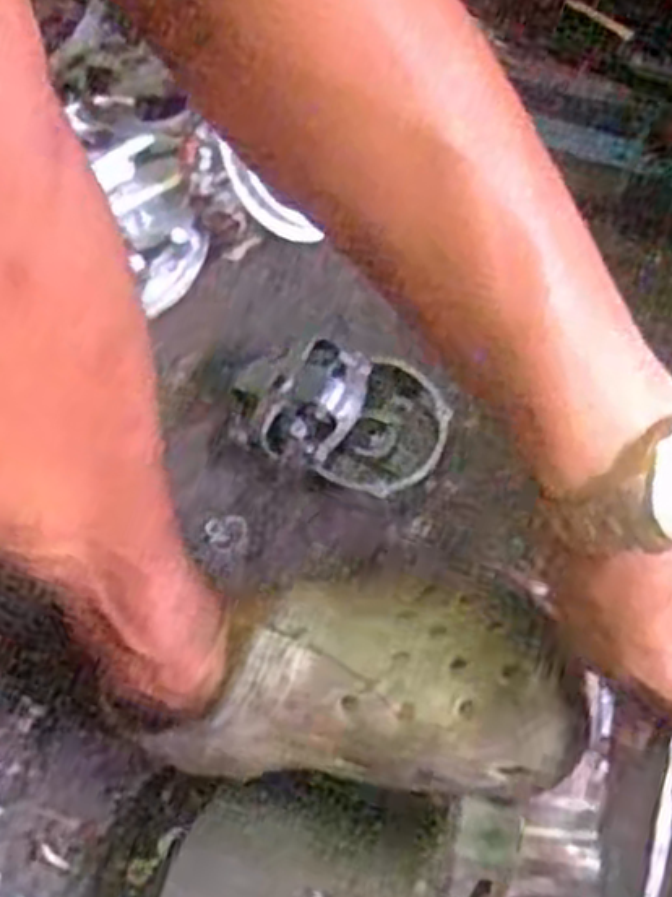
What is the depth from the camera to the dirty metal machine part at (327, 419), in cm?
74.7
